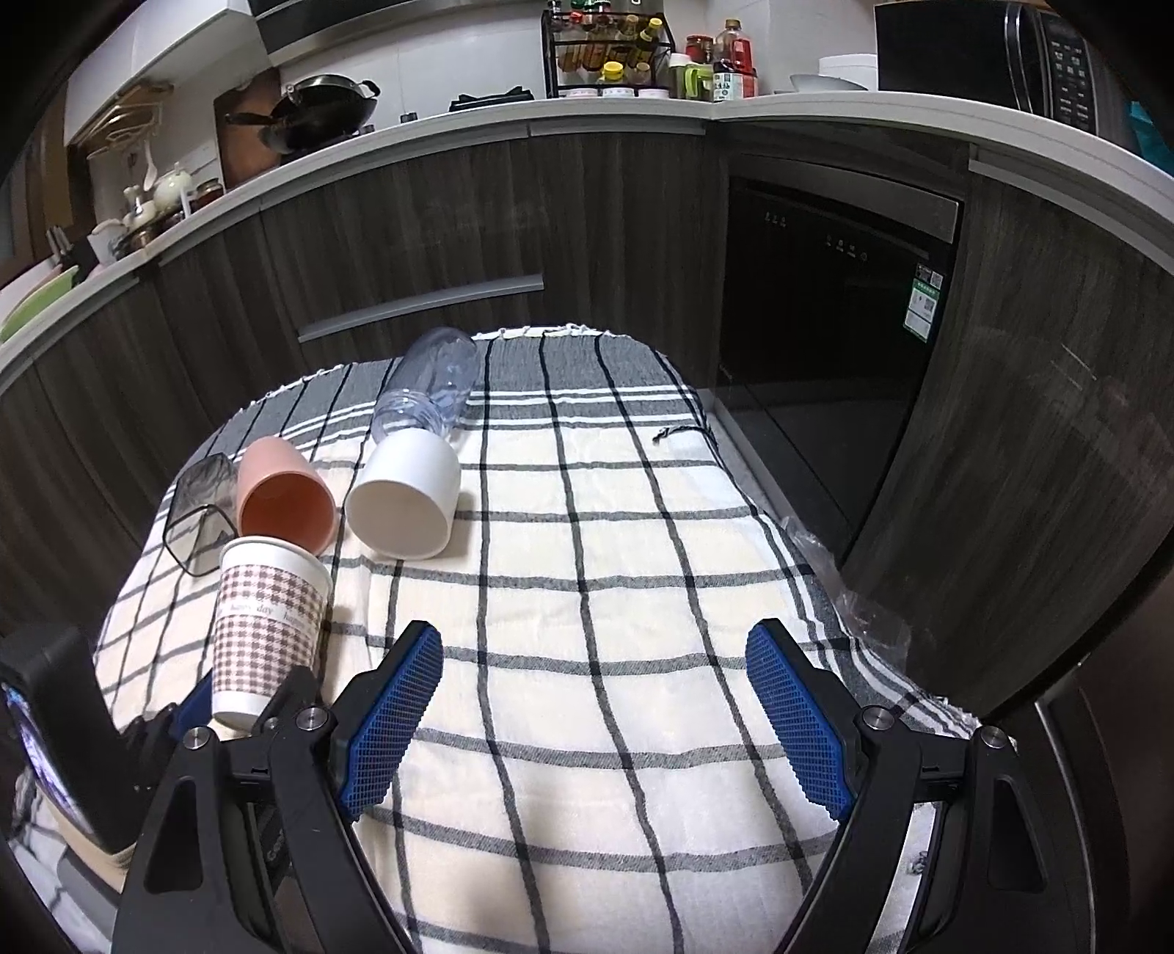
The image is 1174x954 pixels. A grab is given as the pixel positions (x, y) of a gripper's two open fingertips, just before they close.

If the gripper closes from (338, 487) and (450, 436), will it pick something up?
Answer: No

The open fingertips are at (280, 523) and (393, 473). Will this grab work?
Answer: No

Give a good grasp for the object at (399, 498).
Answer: [[343, 517], [467, 462]]

